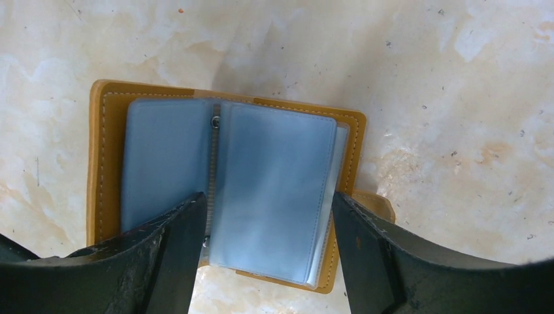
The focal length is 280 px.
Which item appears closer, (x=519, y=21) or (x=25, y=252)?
(x=519, y=21)

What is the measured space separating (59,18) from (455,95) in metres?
0.215

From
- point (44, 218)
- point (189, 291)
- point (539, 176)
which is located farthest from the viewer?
point (44, 218)

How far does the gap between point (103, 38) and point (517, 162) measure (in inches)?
8.93

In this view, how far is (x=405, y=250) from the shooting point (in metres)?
0.075

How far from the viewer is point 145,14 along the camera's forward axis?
14.9cm

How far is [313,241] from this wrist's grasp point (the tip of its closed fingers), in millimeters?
33

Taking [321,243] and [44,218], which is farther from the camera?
[44,218]

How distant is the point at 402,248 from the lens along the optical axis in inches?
2.99

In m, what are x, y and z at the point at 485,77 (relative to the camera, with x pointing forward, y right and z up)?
(0.133, 0.099, 0.039)

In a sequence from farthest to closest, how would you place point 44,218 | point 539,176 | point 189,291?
point 44,218
point 539,176
point 189,291

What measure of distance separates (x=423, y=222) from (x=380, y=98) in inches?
2.80

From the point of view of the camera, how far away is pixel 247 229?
0.153 m

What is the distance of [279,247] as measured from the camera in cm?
15.3

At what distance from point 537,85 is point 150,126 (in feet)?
0.560

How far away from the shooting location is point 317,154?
14.2cm

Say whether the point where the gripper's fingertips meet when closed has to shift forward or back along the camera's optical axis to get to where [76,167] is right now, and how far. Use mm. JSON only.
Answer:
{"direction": "forward", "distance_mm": 26}

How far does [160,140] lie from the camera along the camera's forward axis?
105mm

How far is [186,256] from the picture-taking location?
0.113 m

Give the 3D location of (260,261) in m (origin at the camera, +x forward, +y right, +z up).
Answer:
(0.155, -0.009, -0.056)

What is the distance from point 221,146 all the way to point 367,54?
0.282 ft

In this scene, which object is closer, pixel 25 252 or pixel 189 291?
pixel 189 291

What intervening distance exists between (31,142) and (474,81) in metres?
0.255

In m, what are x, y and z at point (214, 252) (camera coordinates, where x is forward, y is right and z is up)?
(0.157, -0.035, -0.052)

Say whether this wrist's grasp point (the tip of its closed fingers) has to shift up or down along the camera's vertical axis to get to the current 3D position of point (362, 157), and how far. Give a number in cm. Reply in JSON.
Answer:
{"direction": "up", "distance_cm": 2.1}

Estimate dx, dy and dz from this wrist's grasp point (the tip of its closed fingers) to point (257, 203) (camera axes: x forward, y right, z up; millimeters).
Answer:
(1, -6, -3)

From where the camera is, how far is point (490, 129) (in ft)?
0.450
